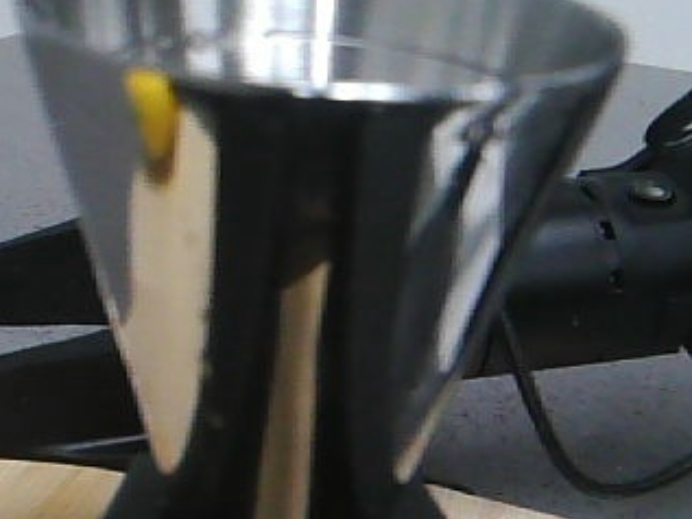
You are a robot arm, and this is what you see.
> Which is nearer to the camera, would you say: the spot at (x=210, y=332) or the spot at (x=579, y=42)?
the spot at (x=210, y=332)
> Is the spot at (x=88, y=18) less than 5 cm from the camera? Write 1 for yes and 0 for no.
0
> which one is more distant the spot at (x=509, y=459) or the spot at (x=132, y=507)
the spot at (x=509, y=459)
